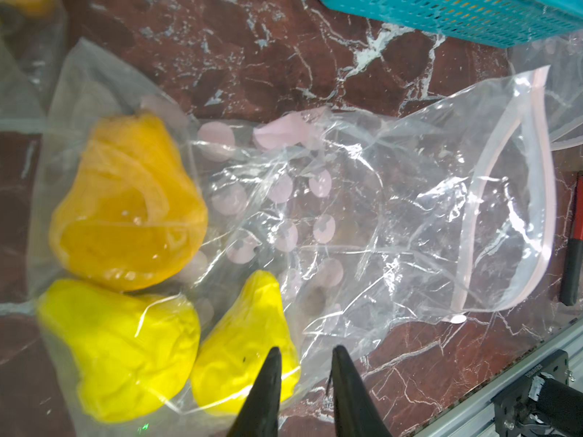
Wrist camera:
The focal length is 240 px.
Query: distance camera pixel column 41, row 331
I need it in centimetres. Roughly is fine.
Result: That's 16 centimetres.
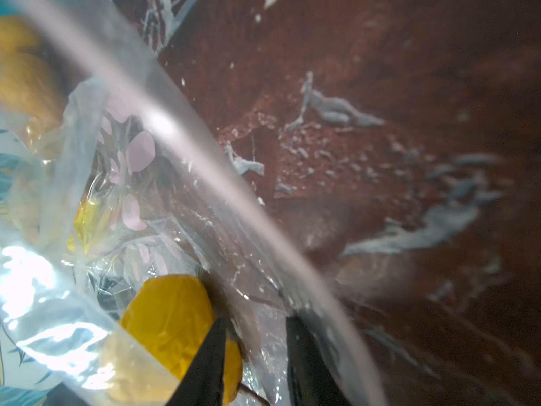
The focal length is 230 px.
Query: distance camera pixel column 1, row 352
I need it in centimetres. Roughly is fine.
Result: That's 52 centimetres.
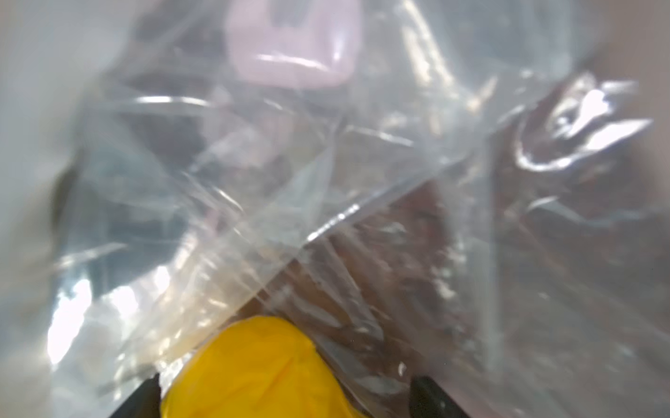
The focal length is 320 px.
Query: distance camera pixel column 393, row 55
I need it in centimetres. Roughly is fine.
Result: That's 8 centimetres.
